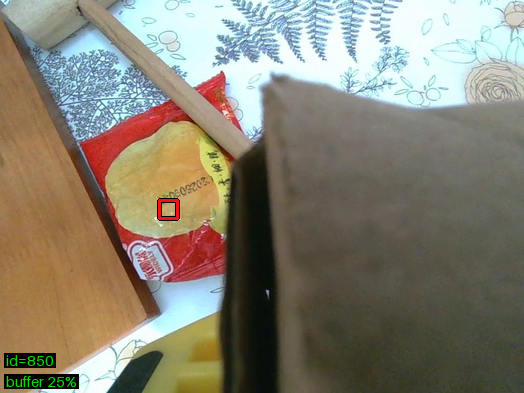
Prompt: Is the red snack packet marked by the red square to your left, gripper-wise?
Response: yes

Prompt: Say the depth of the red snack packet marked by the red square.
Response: 13.8 cm from the camera.

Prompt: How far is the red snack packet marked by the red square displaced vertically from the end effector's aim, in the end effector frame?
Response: Nudge it 0.7 cm up.

